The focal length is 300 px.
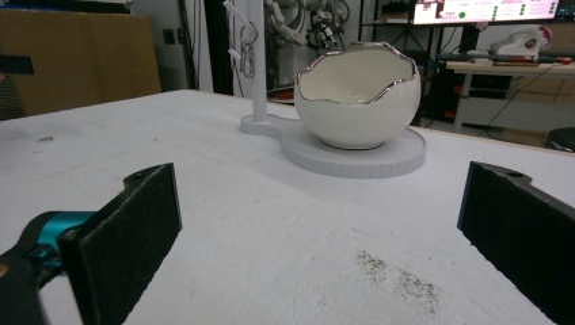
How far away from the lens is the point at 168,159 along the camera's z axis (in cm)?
34.4

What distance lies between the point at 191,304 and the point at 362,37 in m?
3.355

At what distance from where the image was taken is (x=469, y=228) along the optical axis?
8.4cm

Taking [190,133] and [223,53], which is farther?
[223,53]

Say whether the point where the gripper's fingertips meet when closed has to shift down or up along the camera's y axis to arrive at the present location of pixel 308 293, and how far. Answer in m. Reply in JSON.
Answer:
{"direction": "down", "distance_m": 0.065}

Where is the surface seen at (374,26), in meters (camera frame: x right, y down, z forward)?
(0.881, -1.363, 2.913)

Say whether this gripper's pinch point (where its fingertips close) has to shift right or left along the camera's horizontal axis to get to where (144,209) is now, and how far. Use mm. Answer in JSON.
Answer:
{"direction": "left", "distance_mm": 46}

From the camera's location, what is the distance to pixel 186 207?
24.8 centimetres

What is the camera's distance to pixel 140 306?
0.159 metres

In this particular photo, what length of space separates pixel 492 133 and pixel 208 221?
1.948 meters

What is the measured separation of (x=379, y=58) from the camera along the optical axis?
329 millimetres

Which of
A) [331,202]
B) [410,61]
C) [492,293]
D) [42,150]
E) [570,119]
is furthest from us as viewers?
[570,119]

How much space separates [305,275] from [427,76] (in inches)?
111.97

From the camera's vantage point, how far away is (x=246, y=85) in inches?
87.21

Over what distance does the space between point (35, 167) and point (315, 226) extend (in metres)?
0.328

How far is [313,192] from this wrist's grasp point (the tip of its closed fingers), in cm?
15.7

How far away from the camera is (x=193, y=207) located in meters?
0.248

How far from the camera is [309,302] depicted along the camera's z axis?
160 mm

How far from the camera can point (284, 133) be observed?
14.86 inches

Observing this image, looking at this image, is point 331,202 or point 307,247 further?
point 331,202

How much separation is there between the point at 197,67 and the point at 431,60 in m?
2.181

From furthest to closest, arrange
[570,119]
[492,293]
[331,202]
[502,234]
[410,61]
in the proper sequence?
1. [570,119]
2. [410,61]
3. [331,202]
4. [492,293]
5. [502,234]

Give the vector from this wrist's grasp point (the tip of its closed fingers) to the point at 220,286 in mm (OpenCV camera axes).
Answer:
(-48, 64, 59)

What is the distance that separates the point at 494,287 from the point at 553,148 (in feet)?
3.316

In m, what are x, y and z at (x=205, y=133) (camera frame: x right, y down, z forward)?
(-0.118, -0.043, 0.428)

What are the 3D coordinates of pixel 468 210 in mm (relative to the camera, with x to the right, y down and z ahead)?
(52, 14, 84)

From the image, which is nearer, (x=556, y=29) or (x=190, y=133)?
(x=190, y=133)
